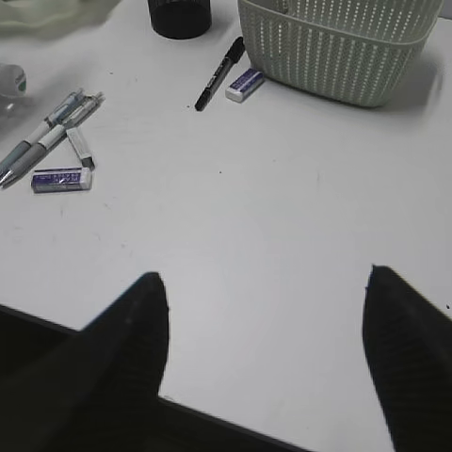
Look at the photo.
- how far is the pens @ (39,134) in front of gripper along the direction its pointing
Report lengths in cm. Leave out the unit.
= 36.0
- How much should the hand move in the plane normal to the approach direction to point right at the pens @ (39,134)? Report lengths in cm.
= 22.3 to the left, then 5.2 down
